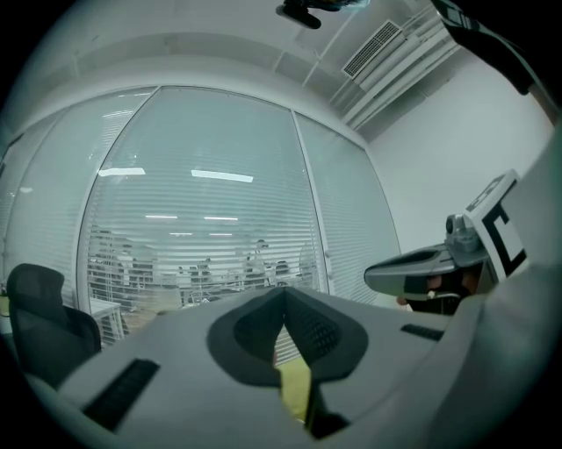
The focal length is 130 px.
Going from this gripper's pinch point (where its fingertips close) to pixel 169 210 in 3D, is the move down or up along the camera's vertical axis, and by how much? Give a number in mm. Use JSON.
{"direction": "up", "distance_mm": 98}

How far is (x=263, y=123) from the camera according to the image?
28.76 inches

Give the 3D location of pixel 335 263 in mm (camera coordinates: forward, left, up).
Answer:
(620, -265, -201)

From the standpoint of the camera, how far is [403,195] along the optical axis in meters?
1.11

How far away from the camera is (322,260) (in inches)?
23.49

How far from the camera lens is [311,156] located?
80.2 centimetres

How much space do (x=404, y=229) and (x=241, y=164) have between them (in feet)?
5.05

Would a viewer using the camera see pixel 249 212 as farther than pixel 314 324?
Yes

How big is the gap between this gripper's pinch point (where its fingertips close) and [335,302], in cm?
4.5

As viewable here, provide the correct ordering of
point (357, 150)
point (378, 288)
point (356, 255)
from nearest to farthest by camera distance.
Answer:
point (378, 288) < point (356, 255) < point (357, 150)

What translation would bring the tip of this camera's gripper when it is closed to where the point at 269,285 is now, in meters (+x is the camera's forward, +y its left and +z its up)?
(0.365, 0.056, -0.184)

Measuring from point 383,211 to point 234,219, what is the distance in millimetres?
1267

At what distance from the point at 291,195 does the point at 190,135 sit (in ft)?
1.92

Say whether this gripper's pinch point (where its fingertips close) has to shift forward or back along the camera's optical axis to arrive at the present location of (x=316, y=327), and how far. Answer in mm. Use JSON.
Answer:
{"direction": "back", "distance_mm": 46}

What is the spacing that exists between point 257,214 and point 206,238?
21.6 centimetres

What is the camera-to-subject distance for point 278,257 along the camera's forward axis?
52.3 cm

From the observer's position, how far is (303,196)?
2.184ft

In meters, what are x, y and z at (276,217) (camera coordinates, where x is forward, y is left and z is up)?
(0.569, 0.024, 0.027)

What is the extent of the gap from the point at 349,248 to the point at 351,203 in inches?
12.64

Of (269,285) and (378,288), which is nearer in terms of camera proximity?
(378,288)

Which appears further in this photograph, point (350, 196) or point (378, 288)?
point (350, 196)

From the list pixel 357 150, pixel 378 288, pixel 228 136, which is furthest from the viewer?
pixel 357 150

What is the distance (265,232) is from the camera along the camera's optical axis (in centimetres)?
52.9

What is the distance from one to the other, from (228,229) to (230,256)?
3.96 inches

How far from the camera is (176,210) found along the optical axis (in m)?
0.41

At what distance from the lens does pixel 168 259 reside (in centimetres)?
35.6

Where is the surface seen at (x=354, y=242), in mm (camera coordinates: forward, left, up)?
(733, -435, -115)
